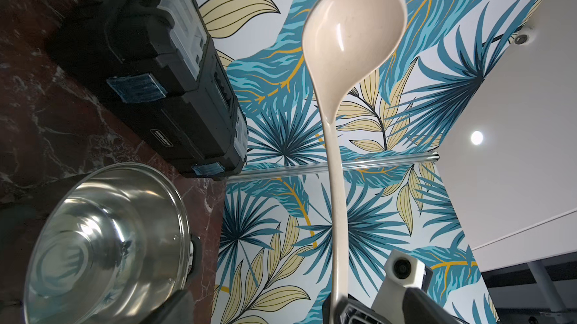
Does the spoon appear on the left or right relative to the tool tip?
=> Right
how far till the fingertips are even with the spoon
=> 13.1 cm
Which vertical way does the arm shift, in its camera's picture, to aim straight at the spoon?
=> Up
